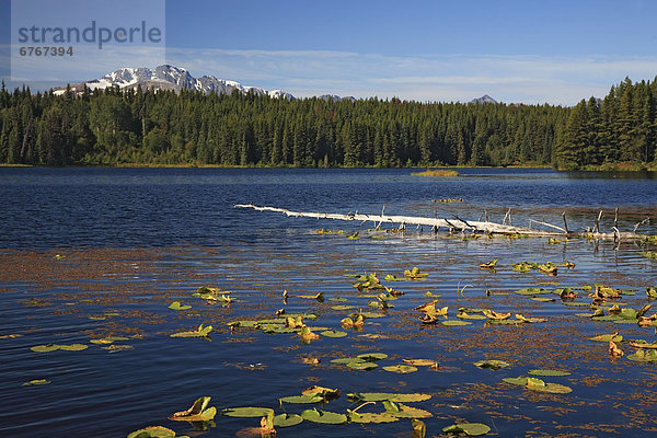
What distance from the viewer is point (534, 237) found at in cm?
3762

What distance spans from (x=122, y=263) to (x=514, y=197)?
6027cm

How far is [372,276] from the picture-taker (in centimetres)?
2114

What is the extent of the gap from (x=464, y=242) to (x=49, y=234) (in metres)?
24.0

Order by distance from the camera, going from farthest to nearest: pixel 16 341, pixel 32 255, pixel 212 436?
pixel 32 255 → pixel 16 341 → pixel 212 436

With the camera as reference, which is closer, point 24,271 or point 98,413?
point 98,413

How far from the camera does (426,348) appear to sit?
14.0 m

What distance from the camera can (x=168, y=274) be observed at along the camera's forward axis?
80.1 ft

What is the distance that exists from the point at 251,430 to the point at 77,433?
2.48 m

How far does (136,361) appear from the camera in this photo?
514 inches

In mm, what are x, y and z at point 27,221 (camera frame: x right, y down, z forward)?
(-21447, 195, 47438)

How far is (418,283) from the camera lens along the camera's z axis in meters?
22.4

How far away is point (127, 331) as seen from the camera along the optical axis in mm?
15594

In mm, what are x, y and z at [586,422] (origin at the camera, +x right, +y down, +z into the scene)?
(3848, 3031, 9922)

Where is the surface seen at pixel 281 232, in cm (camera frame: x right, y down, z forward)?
(-287, 85, 4106)

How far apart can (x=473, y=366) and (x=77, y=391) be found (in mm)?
7170

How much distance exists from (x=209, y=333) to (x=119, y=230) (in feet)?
96.0

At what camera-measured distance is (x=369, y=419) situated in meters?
9.77

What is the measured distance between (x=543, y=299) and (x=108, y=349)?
1201cm

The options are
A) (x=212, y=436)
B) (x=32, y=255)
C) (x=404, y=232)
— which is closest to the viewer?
(x=212, y=436)

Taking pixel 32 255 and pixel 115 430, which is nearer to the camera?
pixel 115 430

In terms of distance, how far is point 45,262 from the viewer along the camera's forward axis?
27594 mm

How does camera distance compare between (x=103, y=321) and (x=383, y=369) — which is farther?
(x=103, y=321)
